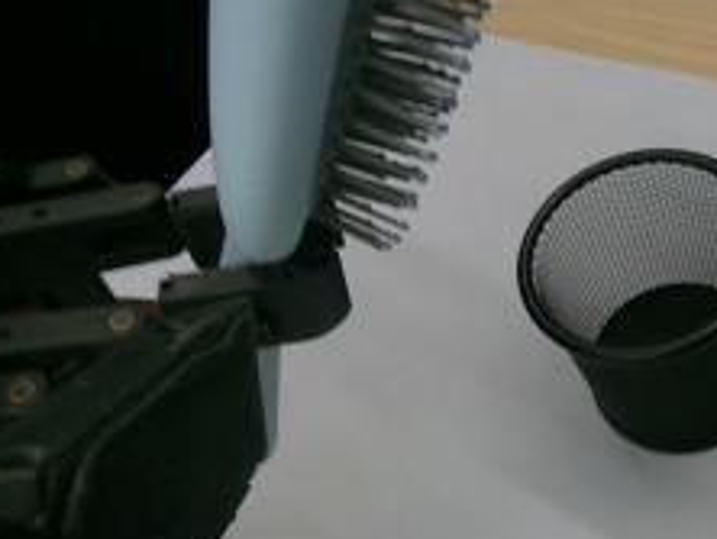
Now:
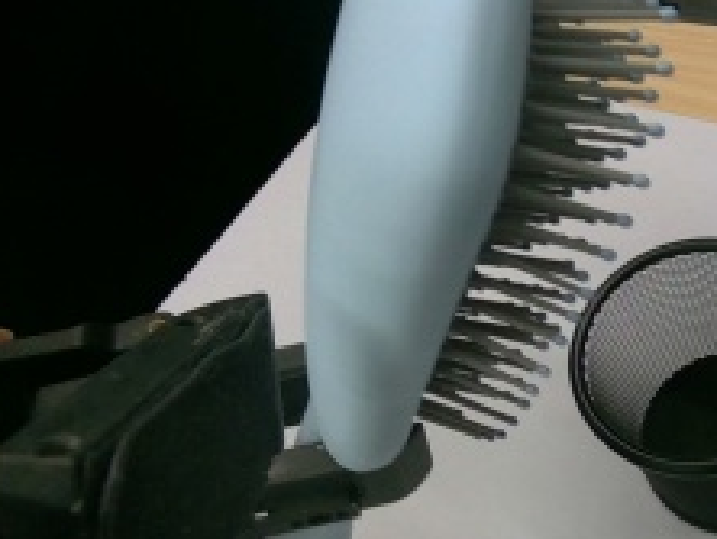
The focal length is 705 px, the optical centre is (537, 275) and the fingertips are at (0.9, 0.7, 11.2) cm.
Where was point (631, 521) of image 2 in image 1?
[571, 436]
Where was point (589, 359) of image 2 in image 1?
[538, 264]
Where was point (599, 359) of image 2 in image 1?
[548, 264]
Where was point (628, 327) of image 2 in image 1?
[581, 239]
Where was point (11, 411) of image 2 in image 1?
out of view
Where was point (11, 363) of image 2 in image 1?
out of view
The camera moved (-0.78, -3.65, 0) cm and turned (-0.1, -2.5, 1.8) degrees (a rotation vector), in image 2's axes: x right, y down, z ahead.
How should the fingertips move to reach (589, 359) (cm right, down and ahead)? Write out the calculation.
Same point in image 1: (538, 264)
Lens distortion: small
Without the rotation = (538, 264) rotated by (0.1, 2.5, -1.8) degrees = (568, 262)
Shift in y = 262 - 359 = -97 px
Pixels from centre = 262 - 275 = -13 px
Depth = (focal length · move down - pixels from centre · move ahead) / shift = (705 · (-3.65) - (-13) · 0) / (-97) = (-2573.25 - 0) / (-97) = -2573.25 / (-97) = 26.5 cm
Right of the camera = (x - centre x) · depth / focal length = (589 - 537) · 26.5 / 705 = 2.0 cm
Down from the camera = (y - centre y) · depth / focal length = (359 - 275) · 26.5 / 705 = 3.2 cm
Offset = (right, down, depth) - fingertips = (2.0, 3.2, 26.5) - (0.9, 0.7, 11.2) = (1.1, 2.5, 15.3) cm
Between the fingers? no
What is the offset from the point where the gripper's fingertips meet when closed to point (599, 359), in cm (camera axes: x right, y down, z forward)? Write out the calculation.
Same point in image 1: (548, 264)
Lens distortion: small
Without the rotation = (548, 264) rotated by (0.1, 2.5, -1.8) degrees = (578, 262)
Shift in y = 262 - 359 = -97 px
Pixels from centre = 262 - 275 = -13 px
Depth = (focal length · move down - pixels from centre · move ahead) / shift = (705 · (-3.65) - (-13) · 0) / (-97) = (-2573.25 - 0) / (-97) = -2573.25 / (-97) = 26.5 cm
Right of the camera = (x - centre x) · depth / focal length = (599 - 537) · 26.5 / 705 = 2.3 cm
Down from the camera = (y - centre y) · depth / focal length = (359 - 275) · 26.5 / 705 = 3.2 cm
Offset = (right, down, depth) - fingertips = (2.3, 3.2, 26.5) - (0.9, 0.7, 11.2) = (1.4, 2.5, 15.3) cm
Between the fingers? no
